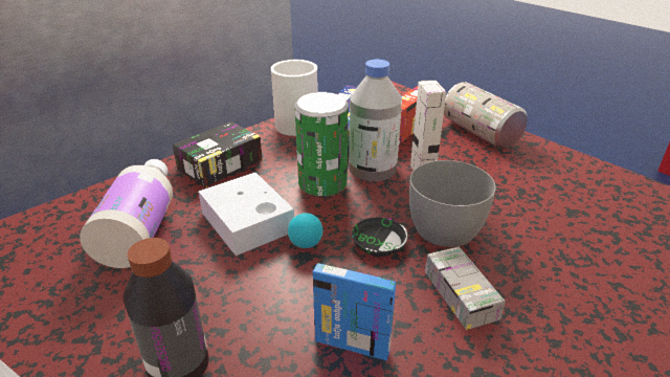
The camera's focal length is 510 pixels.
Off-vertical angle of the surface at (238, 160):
0 deg
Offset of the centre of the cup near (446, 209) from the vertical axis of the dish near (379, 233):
8.6 cm
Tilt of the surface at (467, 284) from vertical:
90 deg
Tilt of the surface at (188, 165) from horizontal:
90 deg
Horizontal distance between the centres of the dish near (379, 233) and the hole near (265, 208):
13.3 cm
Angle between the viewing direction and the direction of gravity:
56 deg
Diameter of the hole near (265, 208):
2.4 cm
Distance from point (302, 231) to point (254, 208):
6.9 cm
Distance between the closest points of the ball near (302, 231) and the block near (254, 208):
0.8 cm
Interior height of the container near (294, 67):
9.3 cm
